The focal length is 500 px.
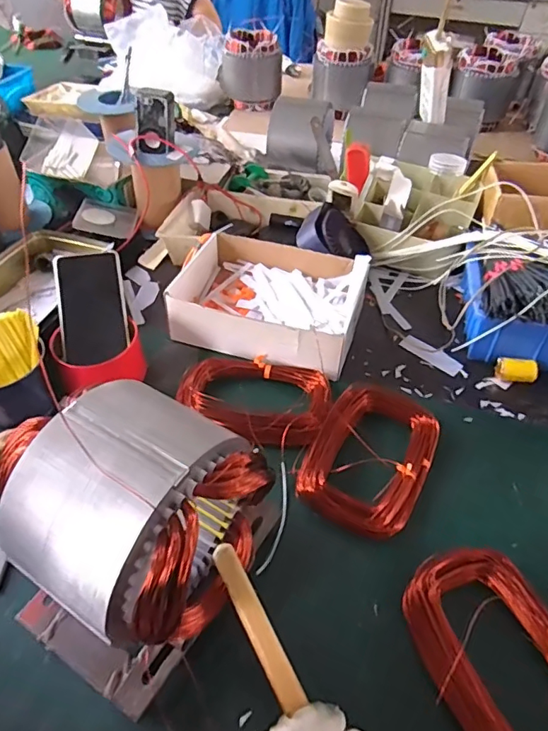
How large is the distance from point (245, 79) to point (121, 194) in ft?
2.173

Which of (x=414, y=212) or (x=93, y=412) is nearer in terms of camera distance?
(x=93, y=412)

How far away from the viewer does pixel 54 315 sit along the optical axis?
0.629m

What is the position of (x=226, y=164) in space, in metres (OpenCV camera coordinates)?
(-0.096, -0.409, 0.997)

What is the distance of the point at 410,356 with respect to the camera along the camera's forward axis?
0.697 metres

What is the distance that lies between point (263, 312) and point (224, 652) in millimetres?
417

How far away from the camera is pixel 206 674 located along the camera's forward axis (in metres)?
0.421

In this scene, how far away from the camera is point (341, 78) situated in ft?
4.130

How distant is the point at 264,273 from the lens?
754 millimetres

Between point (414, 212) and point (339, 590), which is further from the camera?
point (414, 212)

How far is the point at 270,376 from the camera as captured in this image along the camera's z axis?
0.644 metres

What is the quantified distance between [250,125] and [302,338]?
97.8 cm

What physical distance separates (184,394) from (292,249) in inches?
11.70

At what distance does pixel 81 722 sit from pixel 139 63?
1.452m

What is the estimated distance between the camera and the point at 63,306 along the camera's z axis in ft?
2.039

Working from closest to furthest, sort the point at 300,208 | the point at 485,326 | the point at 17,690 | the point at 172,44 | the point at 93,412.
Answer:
1. the point at 93,412
2. the point at 17,690
3. the point at 485,326
4. the point at 300,208
5. the point at 172,44

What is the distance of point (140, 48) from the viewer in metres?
1.321

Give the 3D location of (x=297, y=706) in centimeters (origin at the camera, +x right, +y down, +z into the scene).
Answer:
(1.6, 22.8, 34.4)

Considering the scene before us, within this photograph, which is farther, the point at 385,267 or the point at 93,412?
the point at 385,267

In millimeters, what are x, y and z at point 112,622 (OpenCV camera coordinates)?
(-97, 154, 307)

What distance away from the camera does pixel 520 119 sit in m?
1.321

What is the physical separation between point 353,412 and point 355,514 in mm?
123

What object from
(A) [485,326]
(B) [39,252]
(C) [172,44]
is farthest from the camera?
(C) [172,44]
